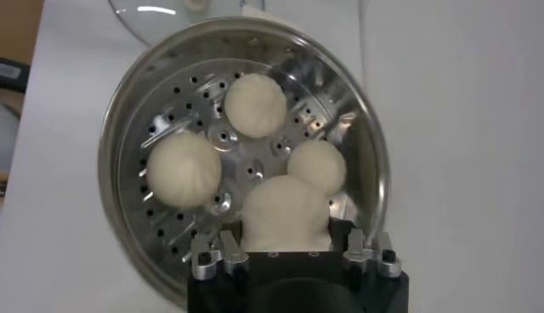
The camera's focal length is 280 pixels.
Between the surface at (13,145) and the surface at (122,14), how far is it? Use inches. ~23.0 in
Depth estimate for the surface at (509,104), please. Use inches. ~28.8 in
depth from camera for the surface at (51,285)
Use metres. ~0.361 m
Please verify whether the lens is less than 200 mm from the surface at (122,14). No
